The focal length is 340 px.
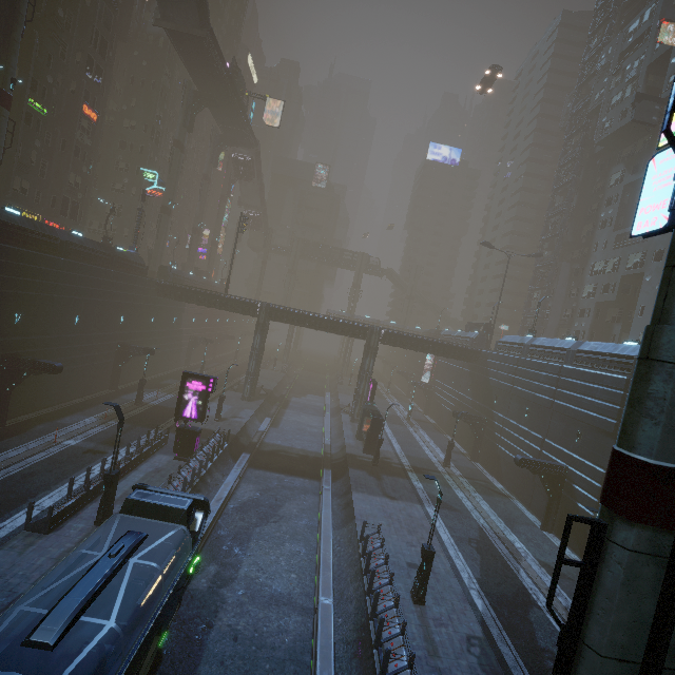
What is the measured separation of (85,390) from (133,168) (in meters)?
33.8

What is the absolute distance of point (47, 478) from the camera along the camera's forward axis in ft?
60.0

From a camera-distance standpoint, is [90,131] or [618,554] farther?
[90,131]

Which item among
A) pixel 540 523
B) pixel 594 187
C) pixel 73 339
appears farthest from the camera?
pixel 594 187

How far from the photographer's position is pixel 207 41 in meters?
36.5

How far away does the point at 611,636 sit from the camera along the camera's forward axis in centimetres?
607

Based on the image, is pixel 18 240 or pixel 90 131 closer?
pixel 18 240

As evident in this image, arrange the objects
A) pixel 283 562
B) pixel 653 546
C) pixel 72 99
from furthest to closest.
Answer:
pixel 72 99 > pixel 283 562 > pixel 653 546

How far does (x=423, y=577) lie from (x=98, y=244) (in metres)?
34.8

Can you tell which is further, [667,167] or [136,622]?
[136,622]

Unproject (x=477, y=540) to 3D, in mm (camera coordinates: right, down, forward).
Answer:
(8747, 12708, 21125)

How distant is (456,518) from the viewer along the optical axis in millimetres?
23328

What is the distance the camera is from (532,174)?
69.5 meters

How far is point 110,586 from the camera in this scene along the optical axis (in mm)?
9781

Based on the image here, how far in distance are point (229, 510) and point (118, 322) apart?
2388 centimetres

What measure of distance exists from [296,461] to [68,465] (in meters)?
16.0

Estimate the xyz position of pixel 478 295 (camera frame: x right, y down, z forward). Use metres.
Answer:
(32.96, -9.75, 79.00)

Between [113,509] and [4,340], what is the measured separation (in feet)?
47.7

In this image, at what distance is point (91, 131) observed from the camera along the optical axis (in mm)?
37875

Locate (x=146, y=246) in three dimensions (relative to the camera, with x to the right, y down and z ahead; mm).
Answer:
(-30965, -14757, 54594)

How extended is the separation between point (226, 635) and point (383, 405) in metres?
43.3

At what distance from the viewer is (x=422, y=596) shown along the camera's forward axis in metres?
15.0

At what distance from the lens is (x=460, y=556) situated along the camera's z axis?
19.1 meters
